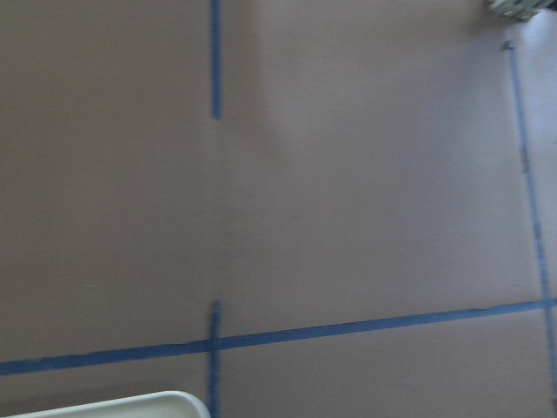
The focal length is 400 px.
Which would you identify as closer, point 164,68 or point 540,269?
point 164,68

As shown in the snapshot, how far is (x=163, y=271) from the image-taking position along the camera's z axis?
1.141ft

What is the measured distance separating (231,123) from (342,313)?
0.21 metres

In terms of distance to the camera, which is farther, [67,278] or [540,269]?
[540,269]

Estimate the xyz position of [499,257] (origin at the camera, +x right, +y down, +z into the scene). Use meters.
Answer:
(0.259, 0.054, 0.476)

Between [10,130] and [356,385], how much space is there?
14.92 inches

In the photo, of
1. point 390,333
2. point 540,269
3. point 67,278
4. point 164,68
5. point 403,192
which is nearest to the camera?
point 67,278

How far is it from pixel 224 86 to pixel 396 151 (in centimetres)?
20.2

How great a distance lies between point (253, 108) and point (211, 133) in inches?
2.05

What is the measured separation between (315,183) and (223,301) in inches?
5.87

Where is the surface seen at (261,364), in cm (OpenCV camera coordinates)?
(-1.6, 13.6, 36.1)

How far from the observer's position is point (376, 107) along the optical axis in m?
0.46

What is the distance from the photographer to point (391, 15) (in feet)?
1.60

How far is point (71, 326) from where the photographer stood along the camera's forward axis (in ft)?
1.04

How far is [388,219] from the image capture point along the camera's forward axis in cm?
43.4

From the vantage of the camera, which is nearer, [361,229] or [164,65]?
[164,65]

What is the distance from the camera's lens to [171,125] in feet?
1.23

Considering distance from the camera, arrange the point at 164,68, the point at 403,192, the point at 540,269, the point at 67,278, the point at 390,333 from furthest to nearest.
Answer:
1. the point at 540,269
2. the point at 403,192
3. the point at 390,333
4. the point at 164,68
5. the point at 67,278

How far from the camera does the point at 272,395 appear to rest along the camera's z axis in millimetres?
359

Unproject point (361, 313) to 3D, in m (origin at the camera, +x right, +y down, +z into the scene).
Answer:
(0.082, 0.102, 0.403)

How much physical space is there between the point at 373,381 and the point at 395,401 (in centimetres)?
3.1

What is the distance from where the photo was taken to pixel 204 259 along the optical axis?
361mm

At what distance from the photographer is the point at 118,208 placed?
0.34m
